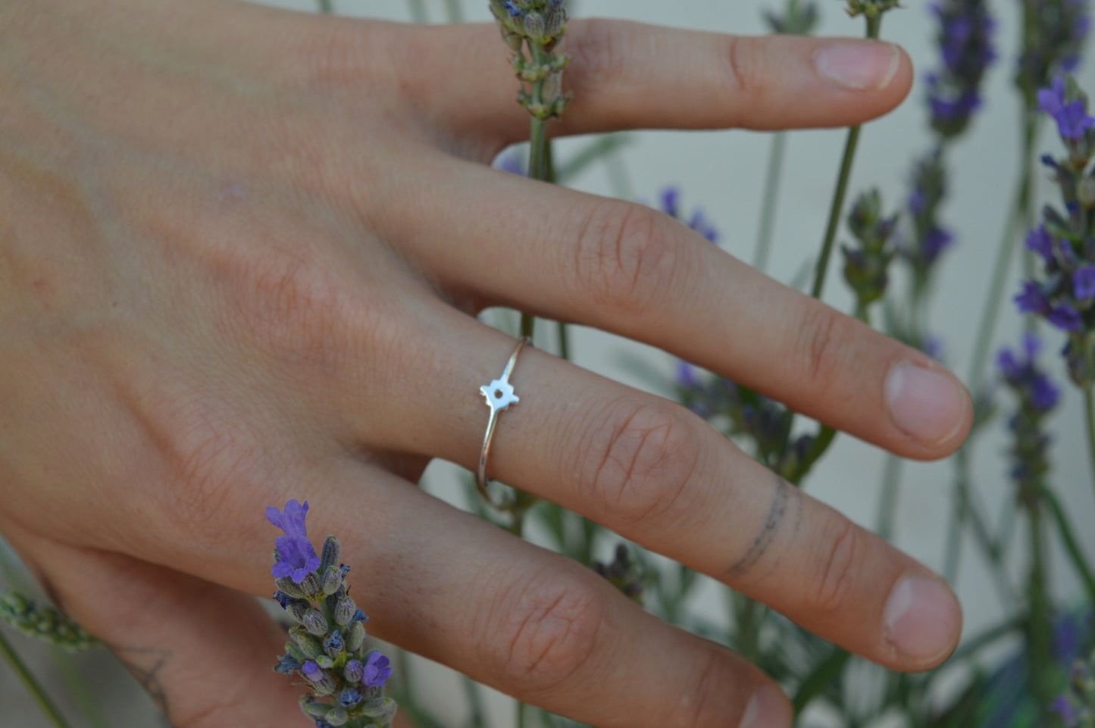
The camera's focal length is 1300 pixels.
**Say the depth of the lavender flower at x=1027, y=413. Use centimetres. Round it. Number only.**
21

